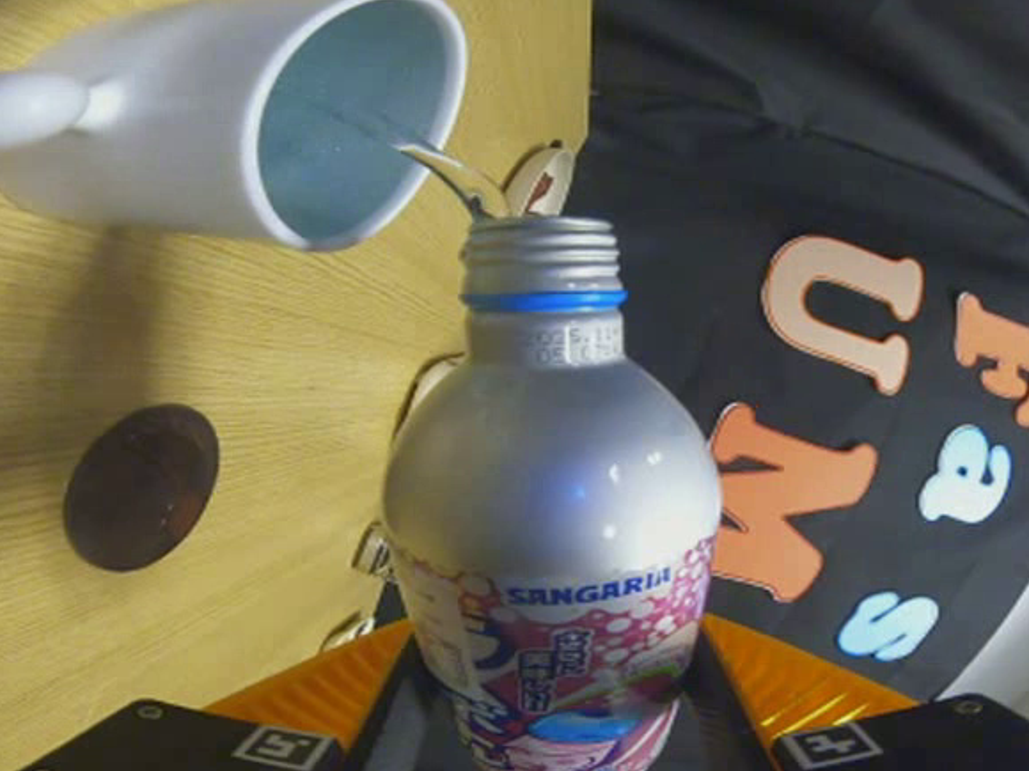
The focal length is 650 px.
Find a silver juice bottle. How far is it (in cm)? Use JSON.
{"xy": [549, 470], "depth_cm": 8.8}
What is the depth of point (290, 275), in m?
0.316
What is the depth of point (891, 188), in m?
1.029
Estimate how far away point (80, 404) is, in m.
0.183
